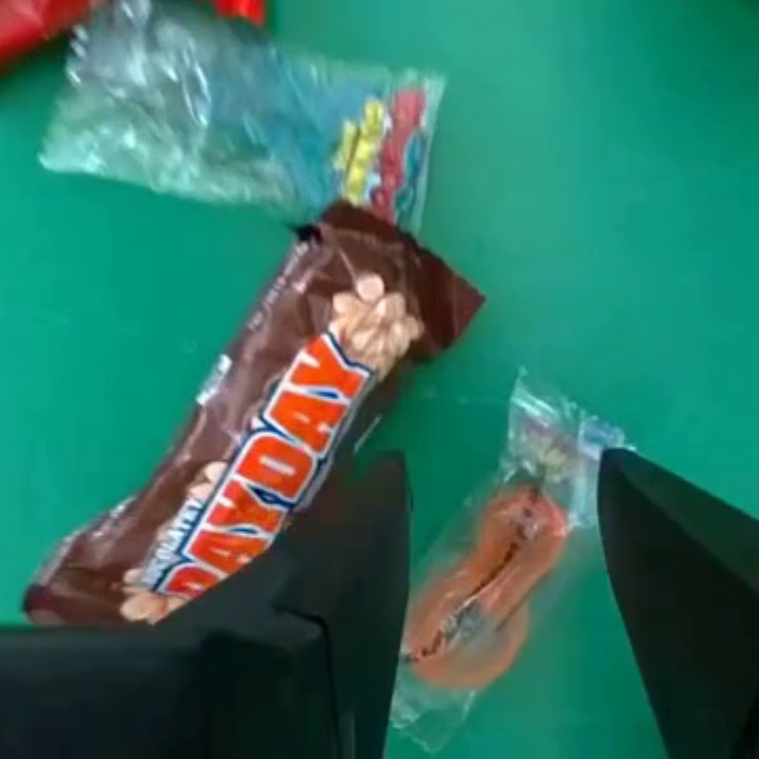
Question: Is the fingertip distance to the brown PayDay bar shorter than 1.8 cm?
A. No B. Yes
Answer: A.

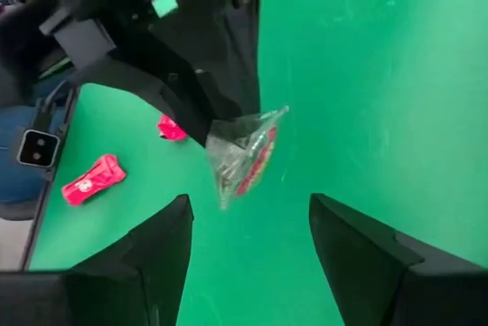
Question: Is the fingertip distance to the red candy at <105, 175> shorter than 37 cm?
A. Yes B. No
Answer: A.

